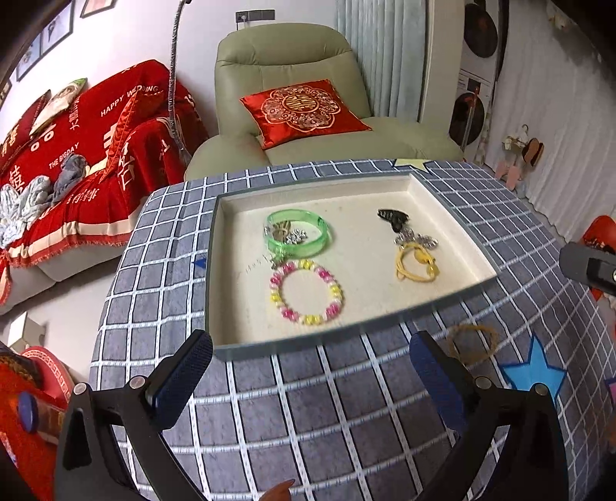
### What's the camera's distance to pixel <174, 138> (millimetres)?
641 millimetres.

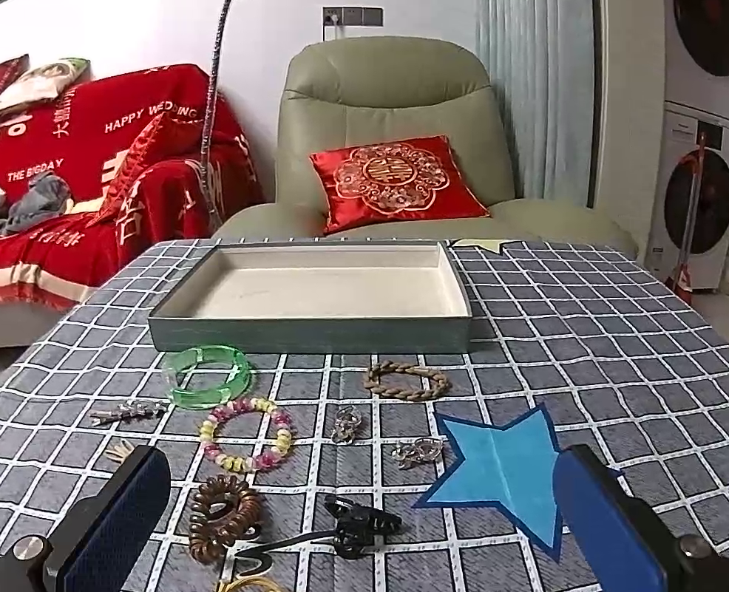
### What's the camera's distance to pixel <477, 260> (millimetres)?
613 millimetres.

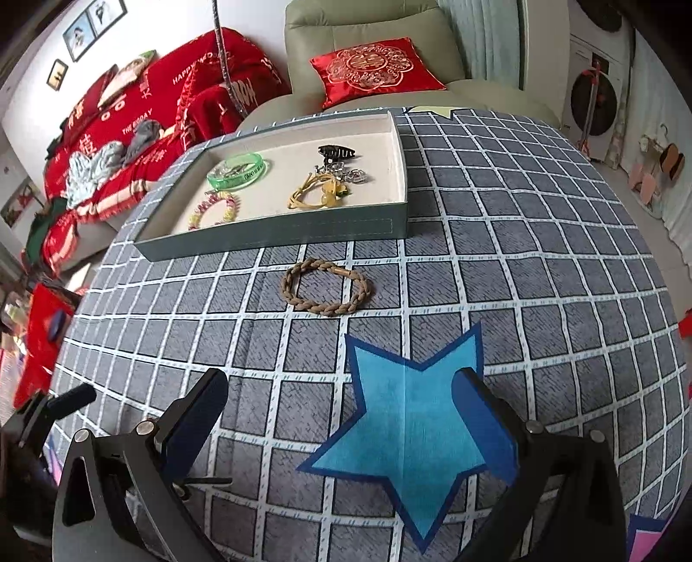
### What's the camera's distance to pixel <304, 356> (millimetres)?
166 millimetres.

